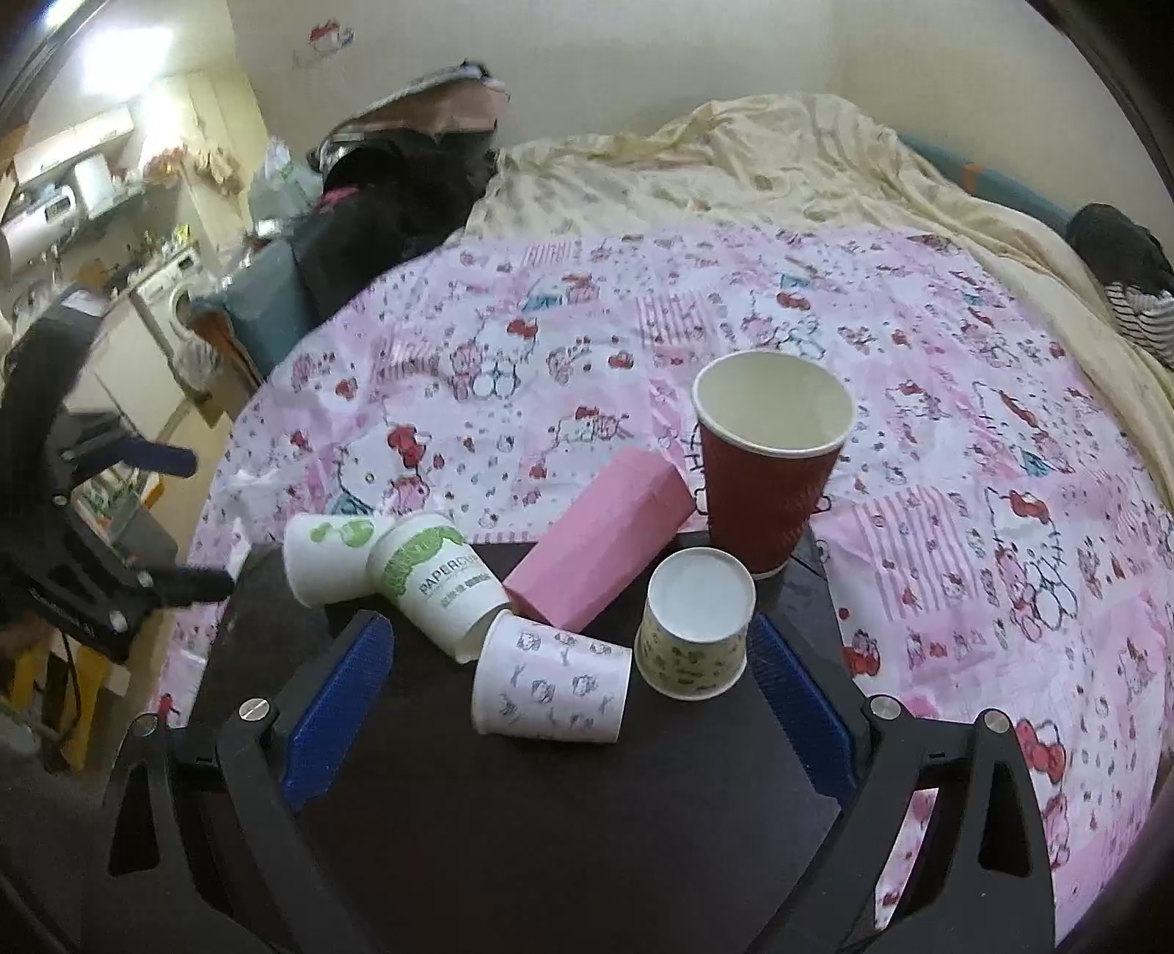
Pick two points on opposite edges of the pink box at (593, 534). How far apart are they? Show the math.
Real span ≈ 5.8 cm
Edges: (566, 510), (639, 576)
Span in pixels = √((639 - 566)² + (576 - 510)²) = 98 px
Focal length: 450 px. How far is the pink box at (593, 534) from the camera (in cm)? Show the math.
Depth = focal length × real span / span in pixels = 450 × 5.8 / 98 = 26.6 cm
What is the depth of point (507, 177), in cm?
108.0
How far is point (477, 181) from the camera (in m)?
0.996
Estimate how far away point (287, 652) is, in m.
0.283
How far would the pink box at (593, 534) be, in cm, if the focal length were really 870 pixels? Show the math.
Depth = focal length × real span / span in pixels = 870 × 5.8 / 98 = 51.5 cm
